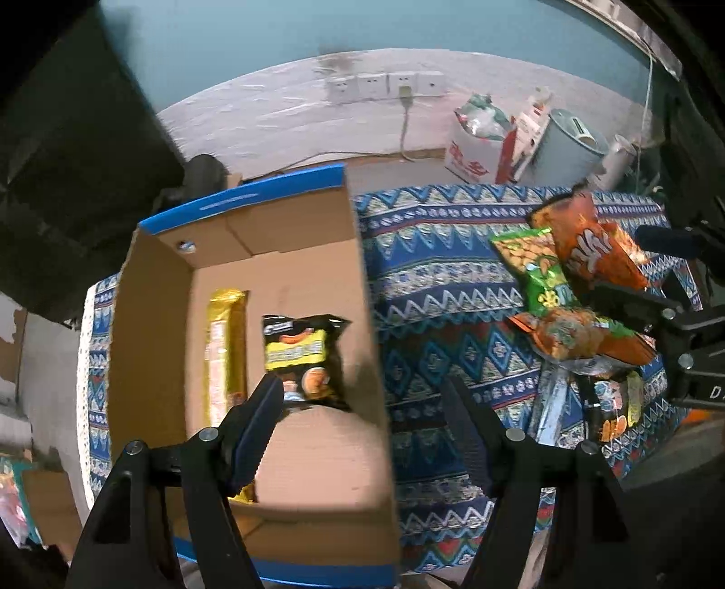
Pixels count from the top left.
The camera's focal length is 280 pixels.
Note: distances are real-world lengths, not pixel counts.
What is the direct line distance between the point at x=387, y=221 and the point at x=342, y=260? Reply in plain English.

distance from the point at x=387, y=221 to the point at x=342, y=260 is roughly 6.8 cm

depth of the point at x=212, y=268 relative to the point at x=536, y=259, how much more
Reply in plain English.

Taking the point at x=536, y=259 as the reference, the point at x=212, y=268 is farther away by 7.0 cm.

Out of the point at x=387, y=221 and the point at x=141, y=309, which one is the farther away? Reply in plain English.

Between the point at x=387, y=221 and the point at x=141, y=309, the one lying at greater depth is the point at x=387, y=221.

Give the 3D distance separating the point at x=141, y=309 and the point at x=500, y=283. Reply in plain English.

Measured in 3D, the distance from the point at x=141, y=309 to the point at x=500, y=283 is 37.2 cm.

